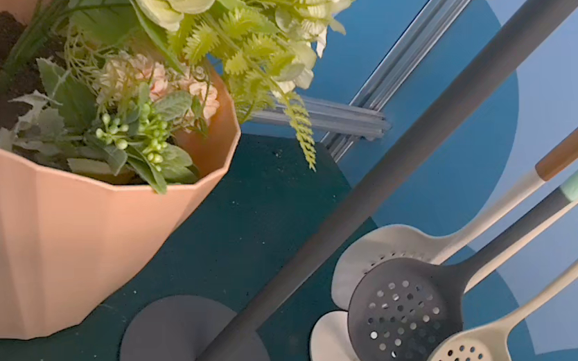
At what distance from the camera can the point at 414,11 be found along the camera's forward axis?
693 millimetres

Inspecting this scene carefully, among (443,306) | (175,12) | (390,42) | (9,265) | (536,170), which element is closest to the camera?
(175,12)

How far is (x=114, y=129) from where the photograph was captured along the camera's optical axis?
0.845ft

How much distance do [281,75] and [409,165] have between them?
88mm

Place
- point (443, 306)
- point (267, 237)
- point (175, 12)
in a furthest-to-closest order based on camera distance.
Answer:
1. point (267, 237)
2. point (443, 306)
3. point (175, 12)

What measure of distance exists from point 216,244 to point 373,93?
1.279 ft

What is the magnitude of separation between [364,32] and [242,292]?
0.38m

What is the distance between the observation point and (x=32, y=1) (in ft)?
1.16

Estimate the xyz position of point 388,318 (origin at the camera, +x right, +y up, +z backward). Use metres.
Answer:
(0.089, -0.116, -0.394)

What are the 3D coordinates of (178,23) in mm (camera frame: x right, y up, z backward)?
(-48, 65, -245)

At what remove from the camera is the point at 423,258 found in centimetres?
42.5

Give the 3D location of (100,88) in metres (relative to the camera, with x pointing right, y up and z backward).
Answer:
(-0.096, 0.042, -0.283)

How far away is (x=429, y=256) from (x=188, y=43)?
0.899ft

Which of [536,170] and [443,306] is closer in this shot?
[536,170]

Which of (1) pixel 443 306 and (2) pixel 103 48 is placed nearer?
(2) pixel 103 48

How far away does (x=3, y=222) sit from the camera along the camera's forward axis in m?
0.25

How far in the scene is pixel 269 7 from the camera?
0.958ft

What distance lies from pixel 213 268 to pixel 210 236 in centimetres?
3.8

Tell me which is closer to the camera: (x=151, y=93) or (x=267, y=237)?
(x=151, y=93)

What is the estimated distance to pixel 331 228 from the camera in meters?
0.30

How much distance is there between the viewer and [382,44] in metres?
0.71

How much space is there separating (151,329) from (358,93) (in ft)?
1.65

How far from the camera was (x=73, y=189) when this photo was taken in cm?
23.4
